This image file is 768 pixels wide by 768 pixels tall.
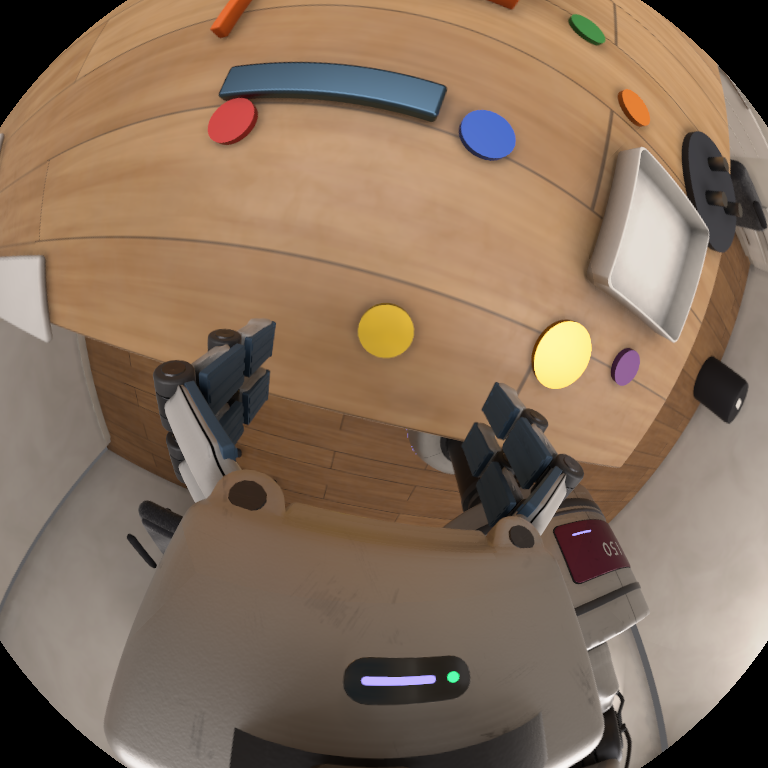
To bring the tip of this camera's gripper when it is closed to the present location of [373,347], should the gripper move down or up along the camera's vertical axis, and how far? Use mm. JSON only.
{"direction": "up", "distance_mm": 33}

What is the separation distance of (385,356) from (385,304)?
0.043m

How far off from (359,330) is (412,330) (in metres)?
0.041

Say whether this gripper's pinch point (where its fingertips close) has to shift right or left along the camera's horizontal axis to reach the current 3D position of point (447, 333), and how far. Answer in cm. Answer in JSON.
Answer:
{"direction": "right", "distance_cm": 5.5}

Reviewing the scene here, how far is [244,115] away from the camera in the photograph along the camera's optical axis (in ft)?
0.408

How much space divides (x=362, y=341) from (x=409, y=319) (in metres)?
0.041

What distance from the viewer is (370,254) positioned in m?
0.194

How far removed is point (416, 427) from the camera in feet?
0.883

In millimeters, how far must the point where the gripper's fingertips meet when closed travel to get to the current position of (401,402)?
109

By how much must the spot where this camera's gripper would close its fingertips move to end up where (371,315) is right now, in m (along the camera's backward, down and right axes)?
(-0.060, -0.056, -0.007)

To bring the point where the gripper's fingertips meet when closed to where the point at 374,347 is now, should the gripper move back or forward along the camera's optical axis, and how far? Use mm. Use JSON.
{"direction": "forward", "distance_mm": 73}

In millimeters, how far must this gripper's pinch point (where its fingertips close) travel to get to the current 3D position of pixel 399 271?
104

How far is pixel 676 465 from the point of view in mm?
1284

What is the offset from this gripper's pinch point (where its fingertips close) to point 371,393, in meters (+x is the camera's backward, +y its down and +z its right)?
(-0.102, 0.005, -0.008)

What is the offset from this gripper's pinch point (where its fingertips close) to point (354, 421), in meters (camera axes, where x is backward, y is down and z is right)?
(-1.031, 0.157, -0.123)

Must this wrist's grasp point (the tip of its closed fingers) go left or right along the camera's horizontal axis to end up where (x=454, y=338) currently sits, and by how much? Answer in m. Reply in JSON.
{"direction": "right", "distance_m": 0.062}

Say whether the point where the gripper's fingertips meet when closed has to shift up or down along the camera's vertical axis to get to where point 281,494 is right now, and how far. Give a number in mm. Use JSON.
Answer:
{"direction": "down", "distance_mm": 19}

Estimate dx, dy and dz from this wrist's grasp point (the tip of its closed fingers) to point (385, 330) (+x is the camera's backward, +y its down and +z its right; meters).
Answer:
(-0.066, -0.045, 0.004)

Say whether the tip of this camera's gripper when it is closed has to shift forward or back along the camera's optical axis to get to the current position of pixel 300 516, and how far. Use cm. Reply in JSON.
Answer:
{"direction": "back", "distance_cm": 9.9}

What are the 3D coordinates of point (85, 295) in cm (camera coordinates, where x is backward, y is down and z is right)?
(-18.8, -11.0, -37.0)
